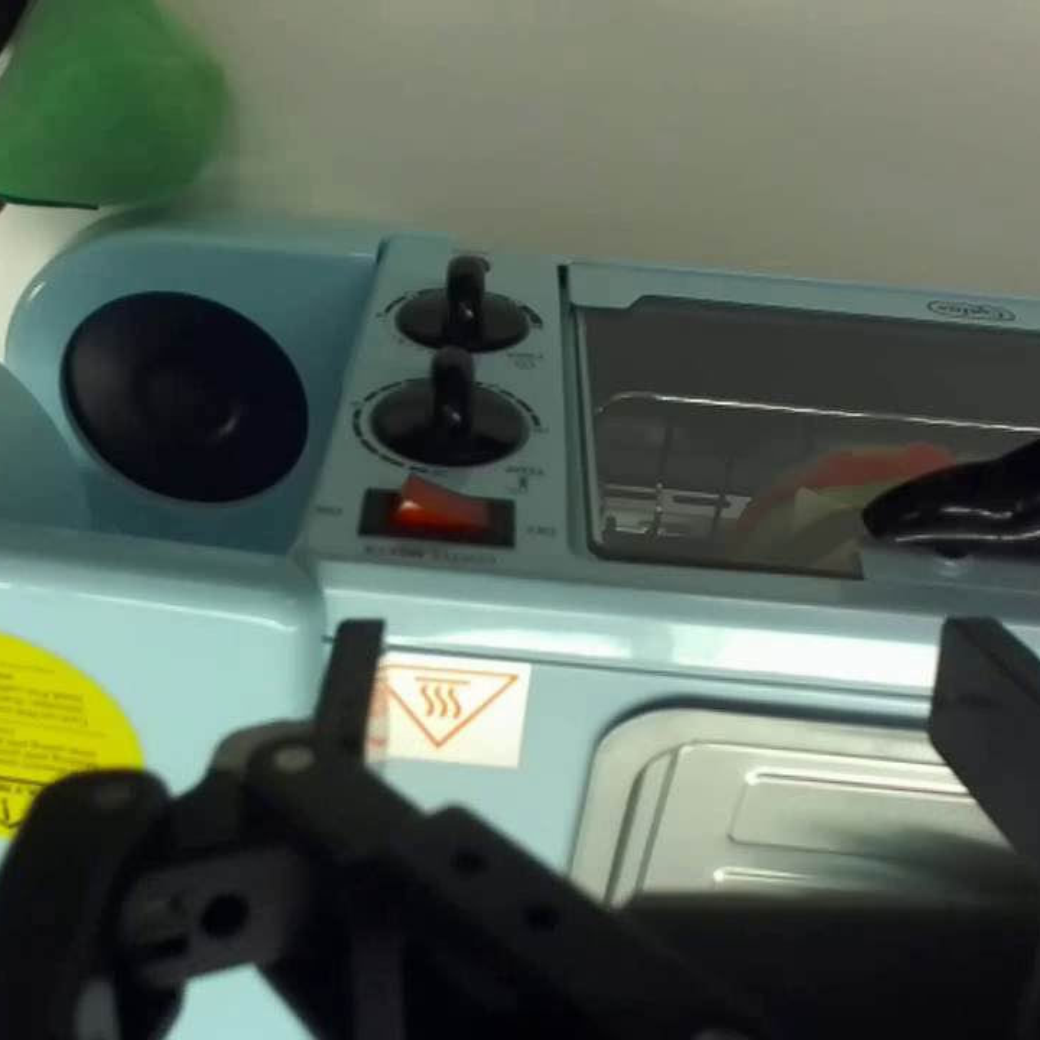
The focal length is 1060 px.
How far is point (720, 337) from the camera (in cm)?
30.7
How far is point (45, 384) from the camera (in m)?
0.36
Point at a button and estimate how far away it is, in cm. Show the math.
Position in the image: (431, 514)
Opposite edges: (363, 504), (513, 516)
Size in the image = √((513 − 363)² + (516 − 504)²) = 150 px
Real size ≈ 3.1 cm
Distance = focal length × real size ÷ size in the image = 1060 × 3.1 ÷ 150 = 21.9 cm
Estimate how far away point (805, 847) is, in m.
0.23
